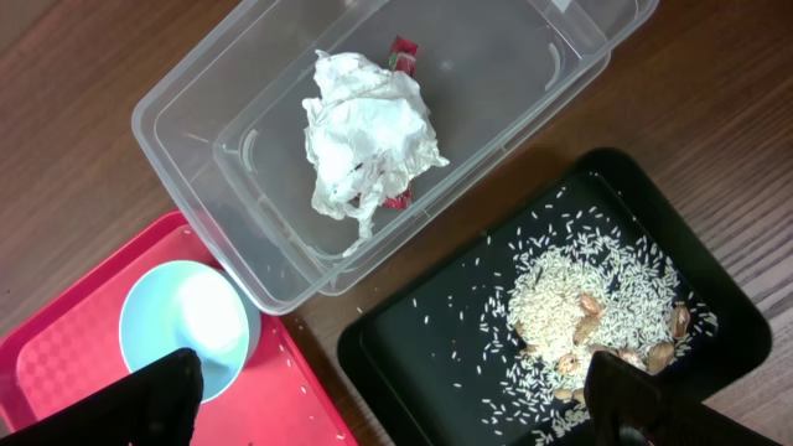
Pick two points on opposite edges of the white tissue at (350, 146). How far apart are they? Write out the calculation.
True span ≈ 9.9 cm
Edge pixels: (310, 162), (426, 117)
Apparent span = √((426 - 310)² + (162 - 117)²) = 124 px
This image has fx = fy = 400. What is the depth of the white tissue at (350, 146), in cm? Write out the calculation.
Distance = focal length · true span / apparent span = 400 · 9.9 / 124 = 31.9 cm
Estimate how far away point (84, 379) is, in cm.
39.5
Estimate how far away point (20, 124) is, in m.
0.42
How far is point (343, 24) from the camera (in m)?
0.36
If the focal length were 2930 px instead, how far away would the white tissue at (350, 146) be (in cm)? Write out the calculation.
Distance = focal length · true span / apparent span = 2930 · 9.9 / 124 = 233.9 cm
